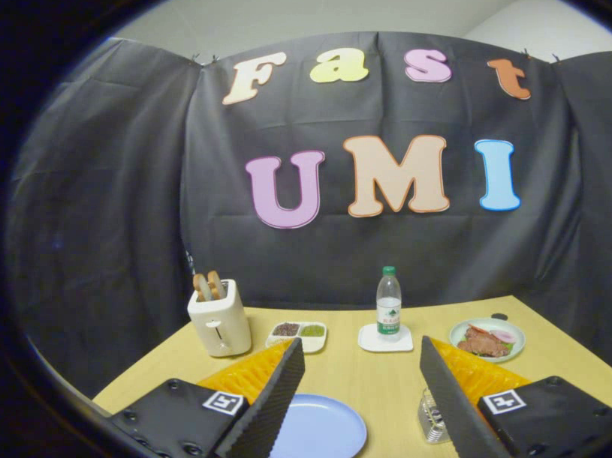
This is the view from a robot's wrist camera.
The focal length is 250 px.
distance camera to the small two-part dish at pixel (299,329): 63.3 centimeters
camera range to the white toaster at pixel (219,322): 52.1 centimeters
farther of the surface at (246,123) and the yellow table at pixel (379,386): the surface at (246,123)
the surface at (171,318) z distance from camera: 91.3 centimeters
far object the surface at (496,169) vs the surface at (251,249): the surface at (251,249)
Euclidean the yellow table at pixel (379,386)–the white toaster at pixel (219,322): 38.8 centimeters
